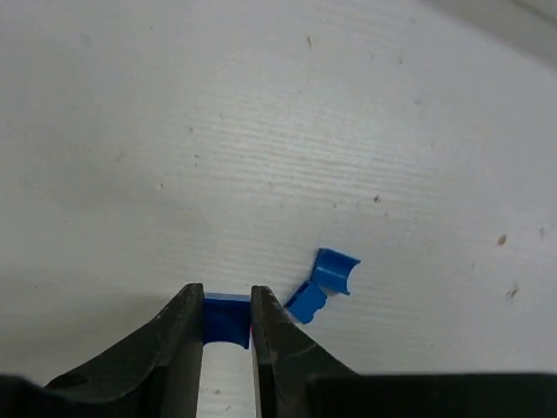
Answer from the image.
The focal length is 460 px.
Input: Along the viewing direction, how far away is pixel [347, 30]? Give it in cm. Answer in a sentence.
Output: The camera is 20.6 cm from pixel [347, 30].
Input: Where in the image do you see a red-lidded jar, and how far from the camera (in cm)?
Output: This image doesn't seem to have a red-lidded jar in it.
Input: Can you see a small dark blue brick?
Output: yes
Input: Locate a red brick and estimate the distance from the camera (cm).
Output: I can't spot any red brick.
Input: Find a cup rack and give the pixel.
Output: I can't answer that: there isn't a cup rack in the photo.
